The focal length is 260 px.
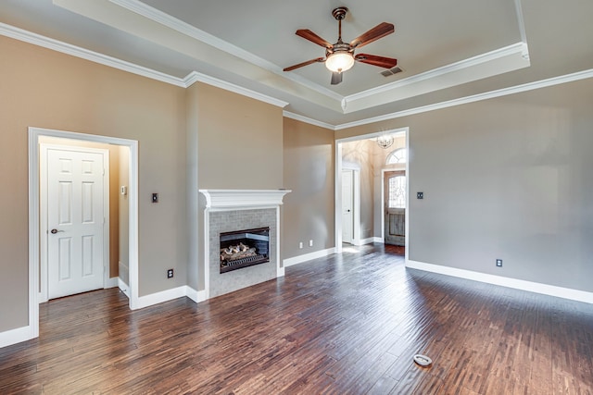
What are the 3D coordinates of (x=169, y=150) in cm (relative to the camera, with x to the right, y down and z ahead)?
(-177, -66, 362)

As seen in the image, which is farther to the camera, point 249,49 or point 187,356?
point 249,49

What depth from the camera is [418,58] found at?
3.65 m

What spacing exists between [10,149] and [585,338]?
6.03 meters

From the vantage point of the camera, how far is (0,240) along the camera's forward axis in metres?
2.49

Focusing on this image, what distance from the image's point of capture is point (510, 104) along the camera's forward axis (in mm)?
4043

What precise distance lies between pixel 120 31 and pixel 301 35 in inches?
71.7

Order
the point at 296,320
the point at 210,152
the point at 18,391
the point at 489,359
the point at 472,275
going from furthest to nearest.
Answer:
the point at 472,275
the point at 210,152
the point at 296,320
the point at 489,359
the point at 18,391

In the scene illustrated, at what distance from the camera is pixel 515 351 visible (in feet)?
7.99

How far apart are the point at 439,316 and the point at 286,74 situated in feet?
13.0

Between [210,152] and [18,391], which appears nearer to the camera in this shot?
[18,391]

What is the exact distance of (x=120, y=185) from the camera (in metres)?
4.00

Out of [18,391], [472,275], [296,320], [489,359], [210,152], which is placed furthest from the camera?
[472,275]

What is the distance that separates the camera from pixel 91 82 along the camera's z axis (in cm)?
301

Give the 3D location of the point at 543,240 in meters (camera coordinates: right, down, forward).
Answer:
(3.59, 0.62, 3.79)

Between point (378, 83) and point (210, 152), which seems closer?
point (210, 152)

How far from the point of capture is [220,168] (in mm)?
3771

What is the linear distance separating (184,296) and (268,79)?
341 centimetres

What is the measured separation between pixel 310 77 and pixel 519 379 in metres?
4.34

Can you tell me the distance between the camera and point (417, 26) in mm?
2973

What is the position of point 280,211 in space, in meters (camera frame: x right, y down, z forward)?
(-0.29, 0.25, 4.66)

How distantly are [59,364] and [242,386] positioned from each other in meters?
1.67

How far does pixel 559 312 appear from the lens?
3215 mm
